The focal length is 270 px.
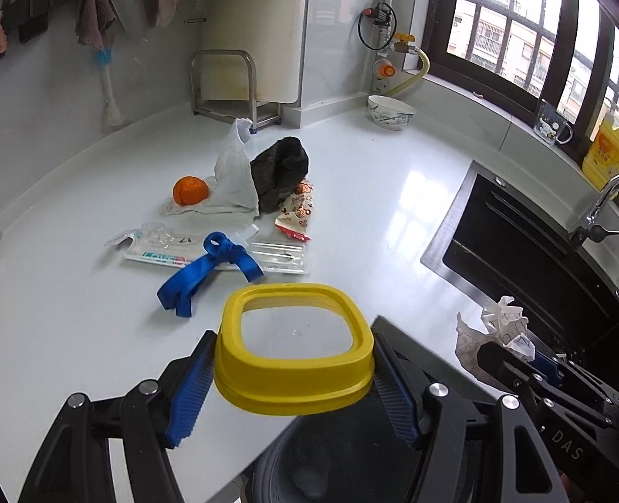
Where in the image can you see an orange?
(190, 190)

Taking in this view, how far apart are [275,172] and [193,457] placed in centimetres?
28.6

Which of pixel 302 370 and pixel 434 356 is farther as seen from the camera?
pixel 434 356

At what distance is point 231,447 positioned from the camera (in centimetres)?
15.3

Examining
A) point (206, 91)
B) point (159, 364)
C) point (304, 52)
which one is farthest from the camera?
point (206, 91)

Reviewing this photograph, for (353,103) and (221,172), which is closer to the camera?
(221,172)

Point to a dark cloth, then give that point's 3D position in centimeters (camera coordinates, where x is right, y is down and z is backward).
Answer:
(281, 170), at (-3.0, -9.0, -28.6)

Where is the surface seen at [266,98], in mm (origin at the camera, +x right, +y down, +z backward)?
(-72, -272, -411)

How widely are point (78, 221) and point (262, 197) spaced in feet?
0.942

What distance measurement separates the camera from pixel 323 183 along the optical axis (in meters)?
0.375

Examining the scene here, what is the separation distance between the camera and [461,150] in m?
0.570

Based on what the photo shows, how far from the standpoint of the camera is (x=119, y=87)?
35.8 cm

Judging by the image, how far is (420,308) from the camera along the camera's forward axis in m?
0.254

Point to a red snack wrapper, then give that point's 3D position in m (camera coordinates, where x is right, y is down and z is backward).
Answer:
(295, 210), at (-0.014, -0.044, -0.283)

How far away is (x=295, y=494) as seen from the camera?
1.030 ft

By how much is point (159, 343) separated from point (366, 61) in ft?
2.431

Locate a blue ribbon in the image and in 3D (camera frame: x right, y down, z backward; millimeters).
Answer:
(194,272), at (-99, 17, -213)

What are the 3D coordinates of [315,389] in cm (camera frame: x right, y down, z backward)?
(0.2, 4.8, -8.4)

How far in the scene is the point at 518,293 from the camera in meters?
0.534

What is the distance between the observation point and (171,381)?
0.072m

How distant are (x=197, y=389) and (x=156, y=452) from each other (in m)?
0.037

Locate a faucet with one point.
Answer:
(597, 206)

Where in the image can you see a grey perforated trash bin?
(338, 498)
